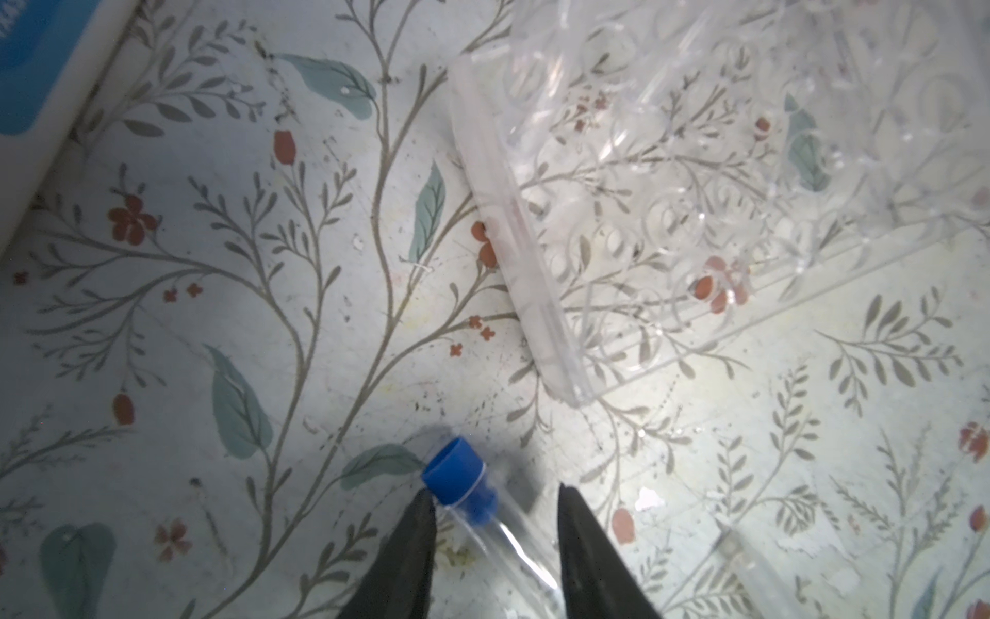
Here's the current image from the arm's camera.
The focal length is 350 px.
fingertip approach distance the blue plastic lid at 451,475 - 0.6 centimeters
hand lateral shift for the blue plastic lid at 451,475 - 1.1 centimeters to the left
